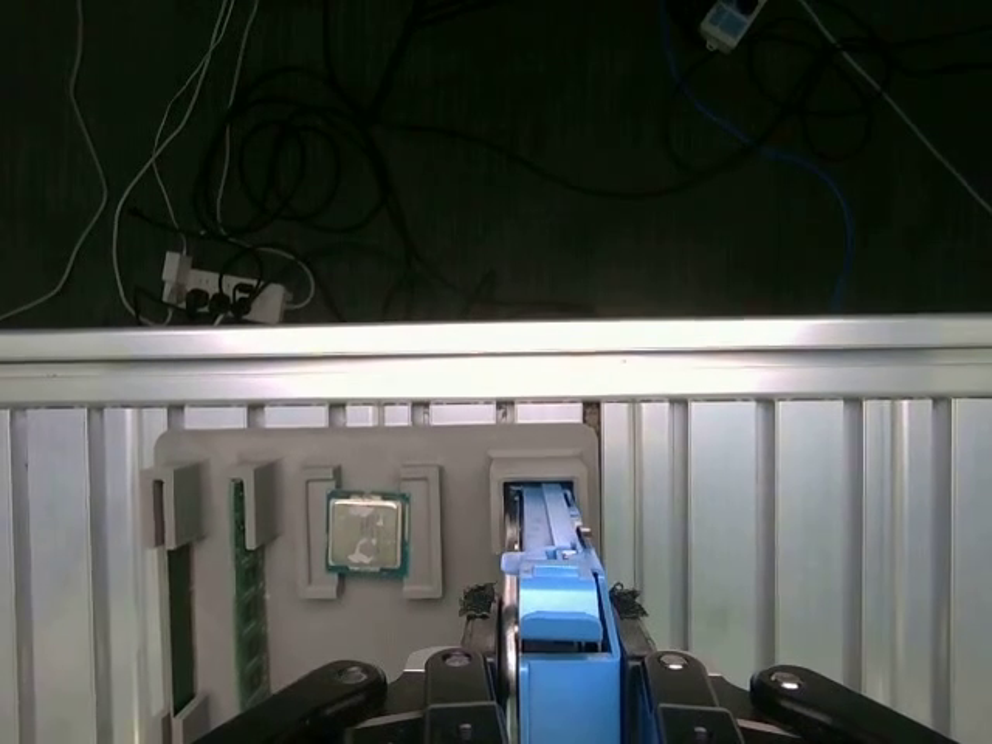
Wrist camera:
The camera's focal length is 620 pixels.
Of the two, the ribbed metal bench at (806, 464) and the disk, the farther is the ribbed metal bench.
From the look of it, the grey tray is 27.9 centimeters from the camera.
The real-world width of the processor chip is close to 3.6 centimeters.
The memory stick appears at a camera distance of 26.6 centimeters.
